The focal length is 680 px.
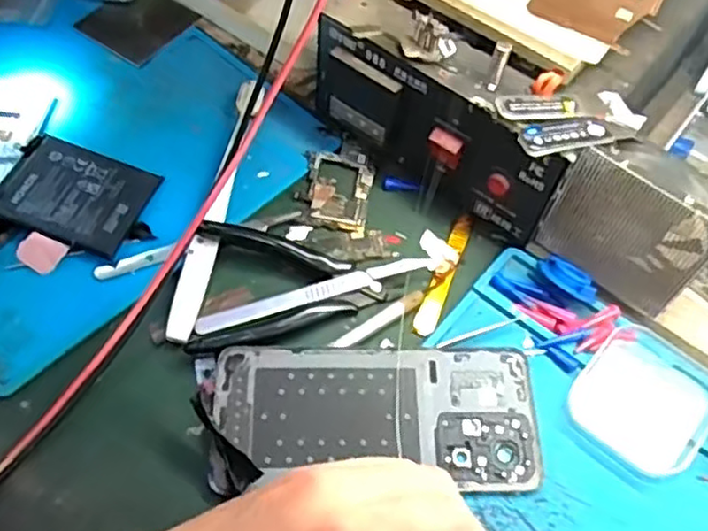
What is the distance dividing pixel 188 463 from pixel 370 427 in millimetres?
88

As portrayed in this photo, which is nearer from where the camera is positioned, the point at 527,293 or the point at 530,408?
the point at 530,408

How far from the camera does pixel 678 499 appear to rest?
0.328 m

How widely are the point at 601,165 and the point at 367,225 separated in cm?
13.5

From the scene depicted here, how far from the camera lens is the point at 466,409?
340mm

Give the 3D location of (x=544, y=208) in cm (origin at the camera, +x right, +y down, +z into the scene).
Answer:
(10.5, -3.2, 37.7)

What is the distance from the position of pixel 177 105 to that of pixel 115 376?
0.188 meters

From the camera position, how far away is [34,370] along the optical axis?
34.3 centimetres

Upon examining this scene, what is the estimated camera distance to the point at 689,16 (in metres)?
0.403

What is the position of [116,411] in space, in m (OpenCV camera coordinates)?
(-0.116, 0.071, 0.333)

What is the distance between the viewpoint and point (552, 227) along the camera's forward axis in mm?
382

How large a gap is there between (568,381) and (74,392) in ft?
0.812

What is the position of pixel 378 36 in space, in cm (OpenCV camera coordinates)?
(1.3, -12.4, 37.0)

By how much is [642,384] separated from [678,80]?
0.829 feet

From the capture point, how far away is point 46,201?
1.249ft

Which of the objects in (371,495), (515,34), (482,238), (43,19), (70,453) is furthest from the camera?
(43,19)

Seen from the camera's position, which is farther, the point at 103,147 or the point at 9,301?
the point at 103,147

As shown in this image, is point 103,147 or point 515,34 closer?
point 515,34

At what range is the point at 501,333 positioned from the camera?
36.9 centimetres

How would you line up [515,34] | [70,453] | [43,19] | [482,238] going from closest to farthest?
[70,453]
[515,34]
[482,238]
[43,19]

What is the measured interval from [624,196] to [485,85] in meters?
0.090

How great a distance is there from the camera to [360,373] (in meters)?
0.345

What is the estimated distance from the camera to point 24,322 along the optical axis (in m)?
0.355
